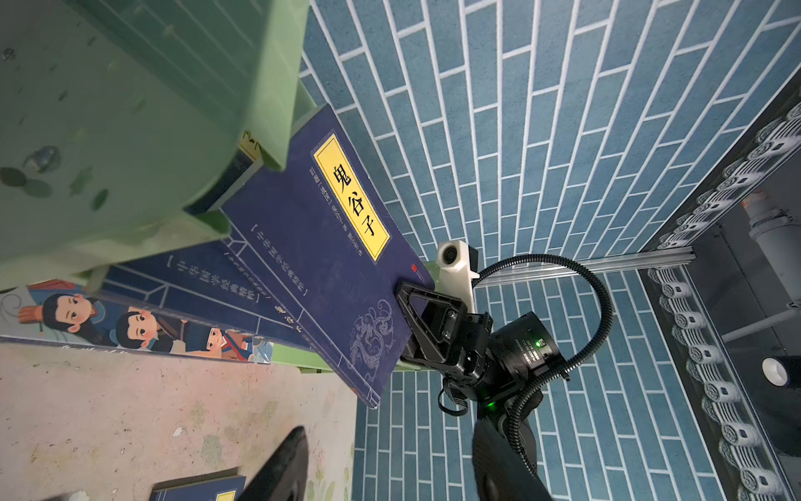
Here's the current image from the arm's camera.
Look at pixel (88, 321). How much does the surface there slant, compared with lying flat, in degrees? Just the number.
1
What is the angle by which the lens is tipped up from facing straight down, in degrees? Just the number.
75
